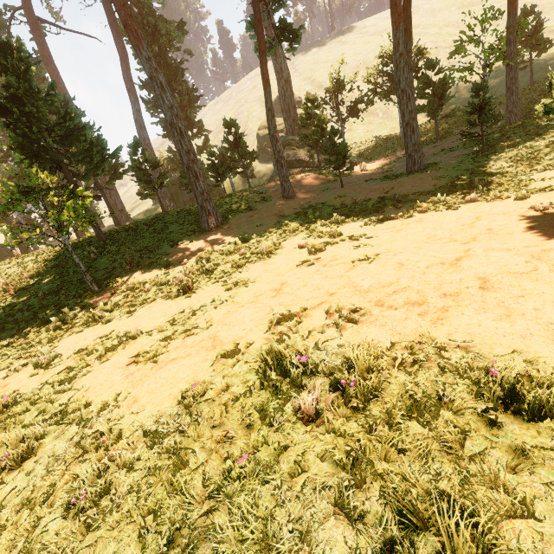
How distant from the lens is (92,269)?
15.0 m

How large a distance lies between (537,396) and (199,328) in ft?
18.2

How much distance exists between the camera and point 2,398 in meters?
5.64

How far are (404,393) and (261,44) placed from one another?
19.2m

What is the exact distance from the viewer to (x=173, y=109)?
13.9m

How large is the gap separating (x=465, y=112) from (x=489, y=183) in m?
5.61

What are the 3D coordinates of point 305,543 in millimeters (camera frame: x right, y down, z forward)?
(202, 1855, 1931)

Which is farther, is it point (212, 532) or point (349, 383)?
point (349, 383)

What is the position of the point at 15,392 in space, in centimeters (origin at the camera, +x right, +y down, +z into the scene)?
(-582, 257, 616)

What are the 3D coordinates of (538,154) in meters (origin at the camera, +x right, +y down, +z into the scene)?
(13.07, -6.11, 13.83)

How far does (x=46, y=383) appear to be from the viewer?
19.5 ft

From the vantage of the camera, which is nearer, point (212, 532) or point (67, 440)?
point (212, 532)

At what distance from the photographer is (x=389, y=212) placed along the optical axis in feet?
41.4

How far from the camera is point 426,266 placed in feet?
18.5

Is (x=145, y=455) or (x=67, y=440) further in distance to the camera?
(x=67, y=440)

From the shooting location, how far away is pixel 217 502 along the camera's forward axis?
242cm

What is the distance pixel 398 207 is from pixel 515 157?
751 centimetres

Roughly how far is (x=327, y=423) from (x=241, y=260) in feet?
27.9

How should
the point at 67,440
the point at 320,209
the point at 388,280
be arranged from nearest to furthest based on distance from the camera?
1. the point at 67,440
2. the point at 388,280
3. the point at 320,209

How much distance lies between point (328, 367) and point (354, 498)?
1535 mm

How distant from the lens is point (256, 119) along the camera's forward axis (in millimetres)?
53625

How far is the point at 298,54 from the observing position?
228 ft

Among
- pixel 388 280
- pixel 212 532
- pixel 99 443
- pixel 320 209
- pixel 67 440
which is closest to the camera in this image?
pixel 212 532
